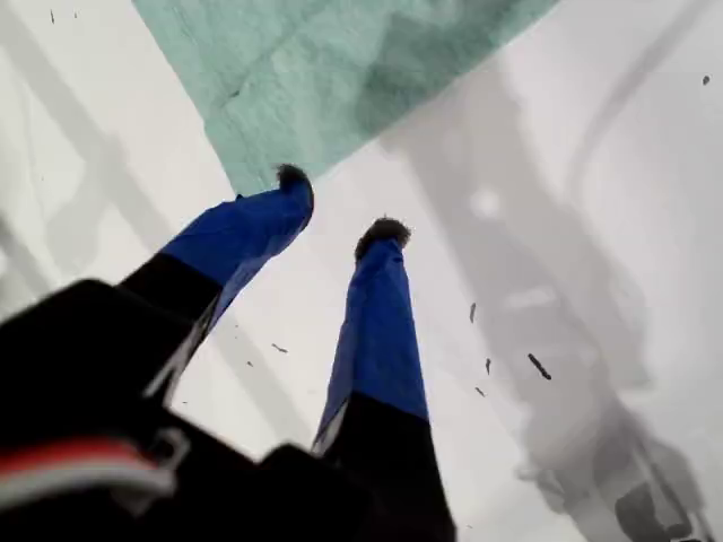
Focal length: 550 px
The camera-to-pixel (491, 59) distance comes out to 22 centimetres.
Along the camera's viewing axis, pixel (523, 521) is 31 centimetres out.
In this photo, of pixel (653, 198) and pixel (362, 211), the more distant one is pixel (362, 211).
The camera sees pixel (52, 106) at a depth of 36 centimetres.
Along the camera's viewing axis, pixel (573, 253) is 24 centimetres out.
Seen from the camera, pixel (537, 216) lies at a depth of 24 centimetres.
